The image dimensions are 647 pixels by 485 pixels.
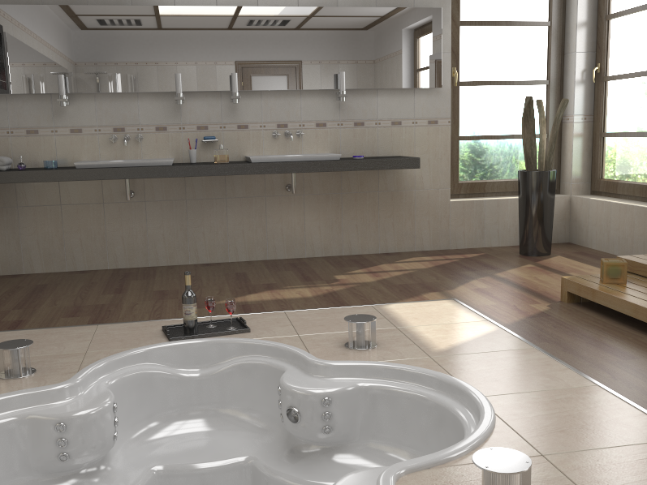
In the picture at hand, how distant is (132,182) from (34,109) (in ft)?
2.77

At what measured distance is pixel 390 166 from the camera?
524 cm

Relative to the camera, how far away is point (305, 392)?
290 centimetres

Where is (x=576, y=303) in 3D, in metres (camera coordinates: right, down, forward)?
(1.41, 0.34, 4.01)

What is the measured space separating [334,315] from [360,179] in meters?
2.07

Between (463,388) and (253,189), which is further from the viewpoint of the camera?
(253,189)

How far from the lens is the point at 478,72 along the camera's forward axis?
19.6 ft

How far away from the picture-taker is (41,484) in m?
2.75

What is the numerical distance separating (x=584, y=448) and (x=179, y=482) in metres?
1.67

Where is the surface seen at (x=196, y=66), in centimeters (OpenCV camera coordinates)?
(-93, -129, 528)

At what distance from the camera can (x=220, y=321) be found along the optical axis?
378 centimetres

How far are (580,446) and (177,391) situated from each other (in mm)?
1863

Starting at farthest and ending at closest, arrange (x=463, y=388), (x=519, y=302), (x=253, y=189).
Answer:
(x=253, y=189) → (x=519, y=302) → (x=463, y=388)

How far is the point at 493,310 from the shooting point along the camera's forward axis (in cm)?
391

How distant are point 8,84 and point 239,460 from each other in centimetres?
339

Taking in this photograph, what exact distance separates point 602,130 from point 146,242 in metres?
3.77

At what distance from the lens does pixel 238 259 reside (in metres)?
5.62

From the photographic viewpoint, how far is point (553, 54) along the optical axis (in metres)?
6.06

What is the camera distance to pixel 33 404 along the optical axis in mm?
2771

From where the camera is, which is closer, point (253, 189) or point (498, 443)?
point (498, 443)

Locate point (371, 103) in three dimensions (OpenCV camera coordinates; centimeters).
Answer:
(37, -109, 565)

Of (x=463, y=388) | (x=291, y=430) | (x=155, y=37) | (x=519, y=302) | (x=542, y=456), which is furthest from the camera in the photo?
(x=155, y=37)

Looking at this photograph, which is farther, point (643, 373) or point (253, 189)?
point (253, 189)
